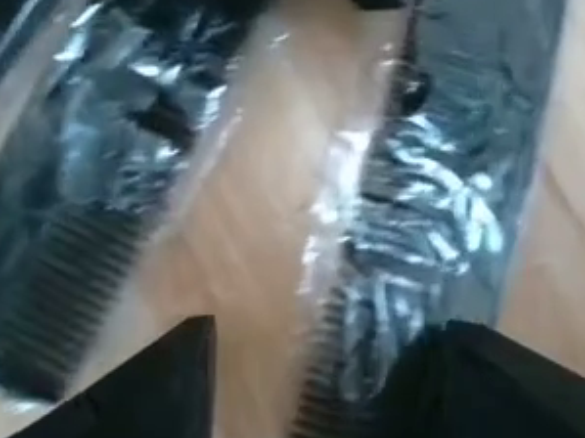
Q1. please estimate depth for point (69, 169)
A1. About 112 millimeters

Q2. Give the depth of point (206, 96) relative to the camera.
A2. About 117 millimeters

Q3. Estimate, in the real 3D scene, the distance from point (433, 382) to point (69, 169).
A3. About 74 millimeters

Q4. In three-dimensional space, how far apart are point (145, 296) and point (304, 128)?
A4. About 42 millimeters

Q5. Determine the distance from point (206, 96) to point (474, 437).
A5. About 73 millimeters

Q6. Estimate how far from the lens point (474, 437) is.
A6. About 92 millimeters

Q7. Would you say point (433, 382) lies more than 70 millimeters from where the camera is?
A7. Yes

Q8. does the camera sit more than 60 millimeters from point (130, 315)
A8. Yes

